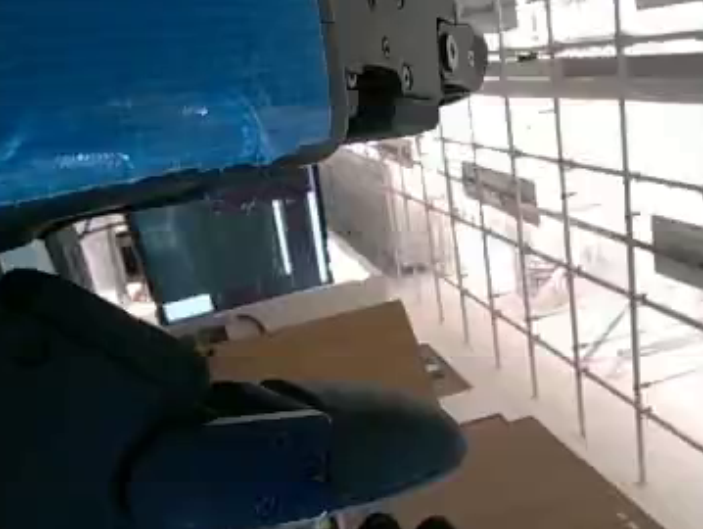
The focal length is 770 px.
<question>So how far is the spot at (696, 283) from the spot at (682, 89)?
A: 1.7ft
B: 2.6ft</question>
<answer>B</answer>
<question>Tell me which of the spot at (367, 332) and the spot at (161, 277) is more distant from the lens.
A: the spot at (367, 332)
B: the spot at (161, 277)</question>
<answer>A</answer>
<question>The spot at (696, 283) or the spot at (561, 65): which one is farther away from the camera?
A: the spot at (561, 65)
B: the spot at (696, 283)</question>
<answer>A</answer>
